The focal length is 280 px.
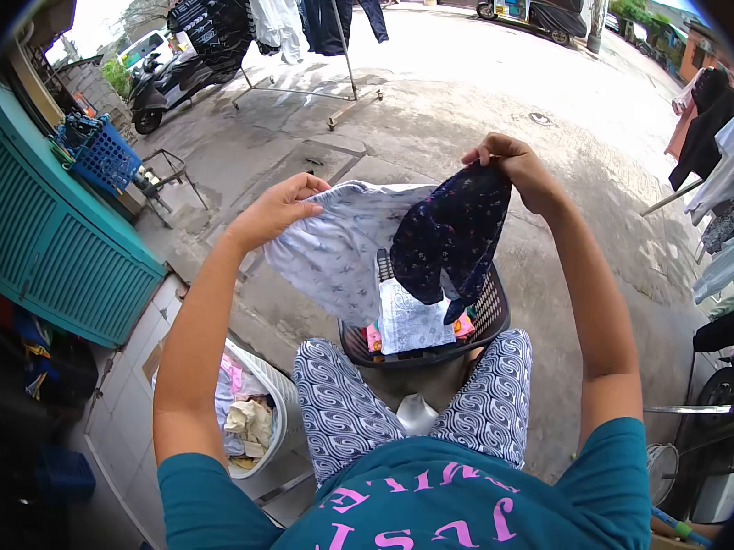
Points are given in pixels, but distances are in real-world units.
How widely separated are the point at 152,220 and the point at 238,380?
151.5cm

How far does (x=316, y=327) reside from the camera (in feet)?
3.72

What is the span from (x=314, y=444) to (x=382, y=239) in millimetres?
397

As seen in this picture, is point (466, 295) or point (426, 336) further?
point (426, 336)

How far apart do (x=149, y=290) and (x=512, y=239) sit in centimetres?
193.3

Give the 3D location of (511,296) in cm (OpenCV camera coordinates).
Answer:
(61.5, 8.5, 109.0)

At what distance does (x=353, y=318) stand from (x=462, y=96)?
218.7 centimetres

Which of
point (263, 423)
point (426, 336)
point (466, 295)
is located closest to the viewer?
point (466, 295)

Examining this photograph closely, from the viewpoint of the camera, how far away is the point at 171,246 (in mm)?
1322

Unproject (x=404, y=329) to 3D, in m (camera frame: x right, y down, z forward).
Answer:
(0.112, 0.160, 0.821)

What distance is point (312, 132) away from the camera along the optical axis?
181.5 cm

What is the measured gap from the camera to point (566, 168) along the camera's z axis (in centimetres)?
141.9

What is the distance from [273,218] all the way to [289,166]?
5.144 ft

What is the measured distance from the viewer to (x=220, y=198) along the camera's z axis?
1.56m

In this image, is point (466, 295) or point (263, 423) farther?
point (263, 423)

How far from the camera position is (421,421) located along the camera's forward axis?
0.54m

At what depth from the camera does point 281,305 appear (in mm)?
1197

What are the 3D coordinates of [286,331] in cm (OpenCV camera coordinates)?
(-33.5, 23.4, 113.3)

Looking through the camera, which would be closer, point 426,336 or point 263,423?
point 263,423

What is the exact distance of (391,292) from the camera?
2.822 ft

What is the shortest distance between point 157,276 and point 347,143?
4.536 feet

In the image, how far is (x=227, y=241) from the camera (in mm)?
279

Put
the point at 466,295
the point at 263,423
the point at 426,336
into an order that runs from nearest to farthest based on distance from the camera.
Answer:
1. the point at 466,295
2. the point at 263,423
3. the point at 426,336
